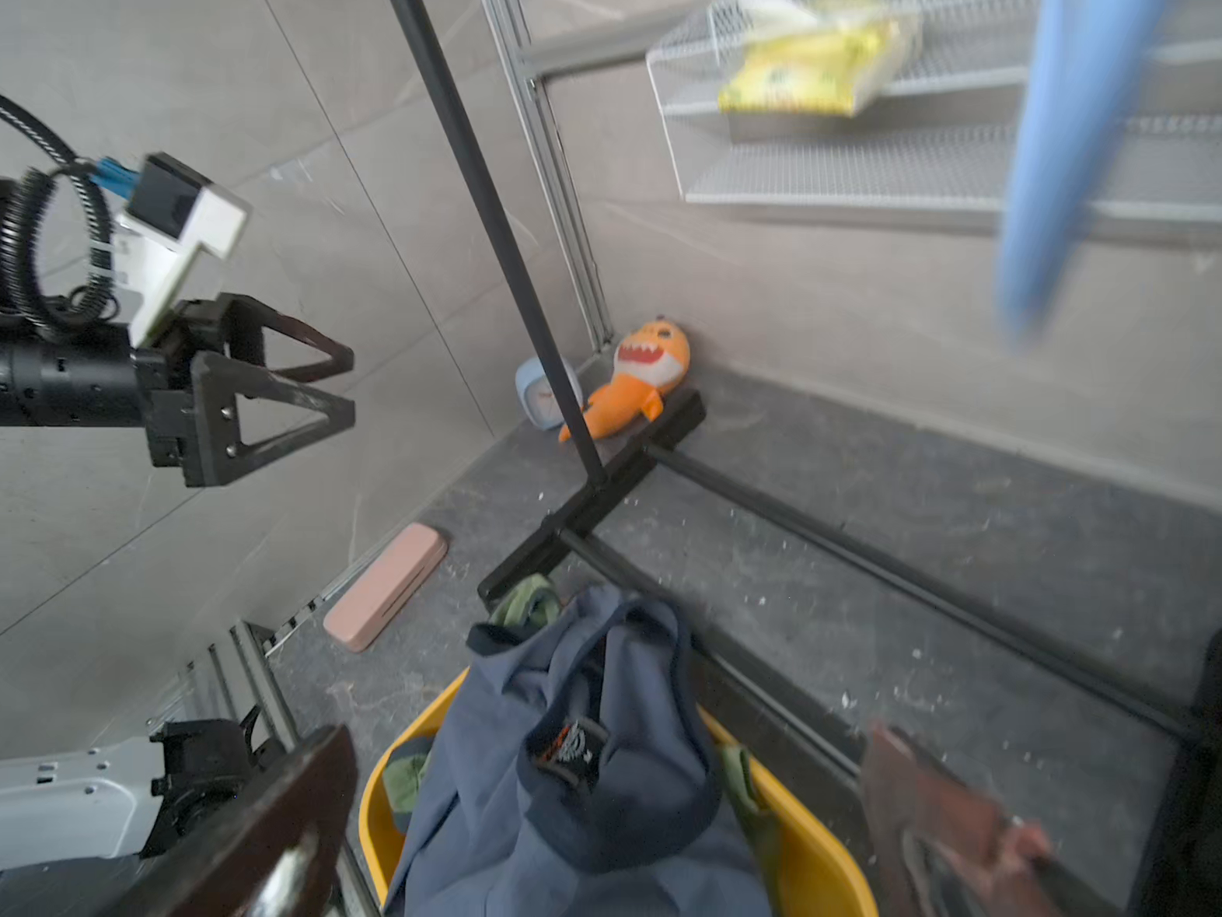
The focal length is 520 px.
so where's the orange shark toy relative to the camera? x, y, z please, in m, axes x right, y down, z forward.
(0.049, -0.116, 0.747)
